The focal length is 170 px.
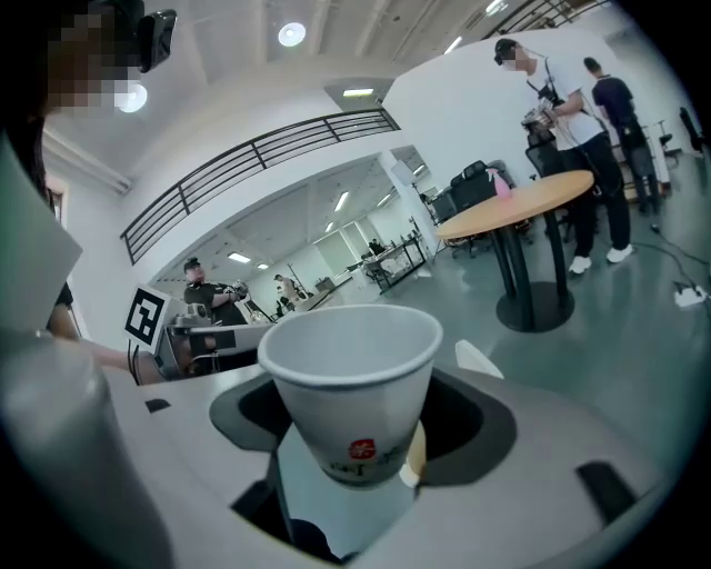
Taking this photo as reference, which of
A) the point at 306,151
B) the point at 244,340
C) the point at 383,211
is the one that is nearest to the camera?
the point at 244,340

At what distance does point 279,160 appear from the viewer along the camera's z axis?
8.020ft

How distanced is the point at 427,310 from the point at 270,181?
2892 mm

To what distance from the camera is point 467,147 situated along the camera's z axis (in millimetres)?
2126

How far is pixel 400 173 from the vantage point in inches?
93.69

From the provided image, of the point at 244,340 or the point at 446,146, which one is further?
the point at 446,146

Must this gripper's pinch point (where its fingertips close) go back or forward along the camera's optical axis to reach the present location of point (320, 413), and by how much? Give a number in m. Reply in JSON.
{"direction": "back", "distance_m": 0.055}

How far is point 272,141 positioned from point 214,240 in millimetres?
2201

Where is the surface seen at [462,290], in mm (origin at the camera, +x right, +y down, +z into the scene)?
(1100, 85, 1576)

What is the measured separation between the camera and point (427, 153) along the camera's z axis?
9.460ft

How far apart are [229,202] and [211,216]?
348 mm

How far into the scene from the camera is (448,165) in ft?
8.73

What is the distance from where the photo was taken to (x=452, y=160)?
2.52 meters

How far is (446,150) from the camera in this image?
2.50m

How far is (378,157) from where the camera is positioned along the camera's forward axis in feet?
9.65

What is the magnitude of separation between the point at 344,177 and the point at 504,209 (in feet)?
12.63

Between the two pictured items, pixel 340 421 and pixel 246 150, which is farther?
pixel 246 150

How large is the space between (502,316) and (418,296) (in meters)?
1.16

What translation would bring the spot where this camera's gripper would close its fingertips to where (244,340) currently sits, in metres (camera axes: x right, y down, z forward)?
(-0.123, 0.015, 0.063)

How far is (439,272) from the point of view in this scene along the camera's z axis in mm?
2336

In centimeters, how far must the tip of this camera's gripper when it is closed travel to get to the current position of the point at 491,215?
86.2

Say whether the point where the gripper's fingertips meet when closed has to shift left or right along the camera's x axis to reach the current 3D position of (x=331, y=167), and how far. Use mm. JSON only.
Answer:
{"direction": "left", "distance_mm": 422}

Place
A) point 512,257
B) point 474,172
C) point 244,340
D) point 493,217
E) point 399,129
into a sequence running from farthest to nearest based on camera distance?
1. point 399,129
2. point 474,172
3. point 512,257
4. point 493,217
5. point 244,340

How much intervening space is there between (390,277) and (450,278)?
1482mm

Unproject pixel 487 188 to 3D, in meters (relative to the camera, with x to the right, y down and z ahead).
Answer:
(1.755, -1.266, 1.750)

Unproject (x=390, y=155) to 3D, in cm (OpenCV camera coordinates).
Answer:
(68.1, -256.0, 287.3)

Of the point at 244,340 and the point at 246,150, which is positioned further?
the point at 246,150
